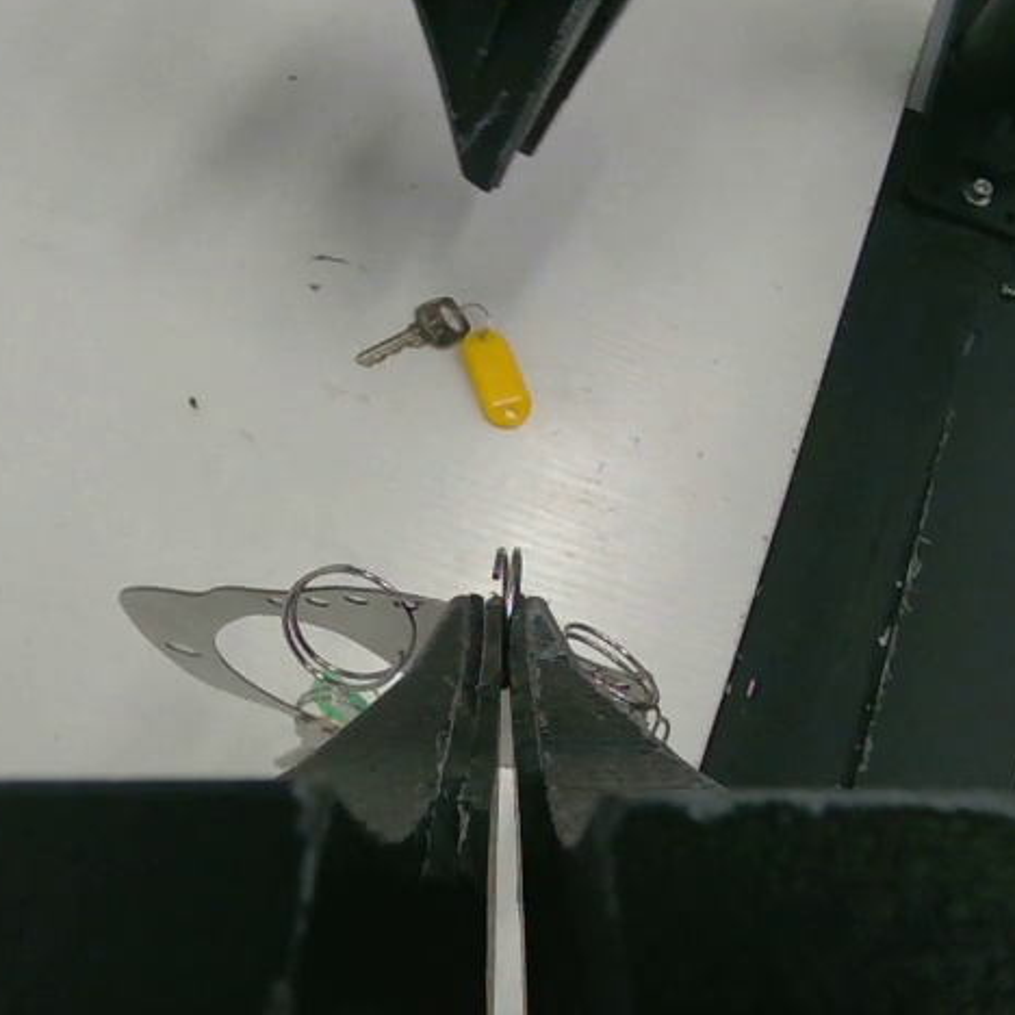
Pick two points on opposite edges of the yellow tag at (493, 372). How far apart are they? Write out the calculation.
Actual size ≈ 4.9 cm
Edges: (476, 330), (516, 426)
Size in the image = √((516 − 476)² + (426 − 330)²) = 104 px
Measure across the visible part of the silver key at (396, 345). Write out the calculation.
Actual size ≈ 5.3 cm
Edges: (360, 364), (463, 313)
Size in the image = √((463 − 360)² + (364 − 313)²) = 115 px
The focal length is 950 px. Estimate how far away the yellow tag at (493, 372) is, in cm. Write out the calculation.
Distance = focal length × actual size / size in the image = 950 × 4.9 / 104 = 44.8 cm
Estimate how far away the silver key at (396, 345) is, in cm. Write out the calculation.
Distance = focal length × actual size / size in the image = 950 × 5.3 / 115 = 43.8 cm
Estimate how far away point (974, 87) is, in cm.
48.1
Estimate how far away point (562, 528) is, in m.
0.407
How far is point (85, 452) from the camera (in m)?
0.400
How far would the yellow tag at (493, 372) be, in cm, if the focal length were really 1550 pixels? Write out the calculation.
Distance = focal length × actual size / size in the image = 1550 × 4.9 / 104 = 73.0 cm
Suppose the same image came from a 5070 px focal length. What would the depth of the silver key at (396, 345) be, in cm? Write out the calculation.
Distance = focal length × actual size / size in the image = 5070 × 5.3 / 115 = 233.7 cm
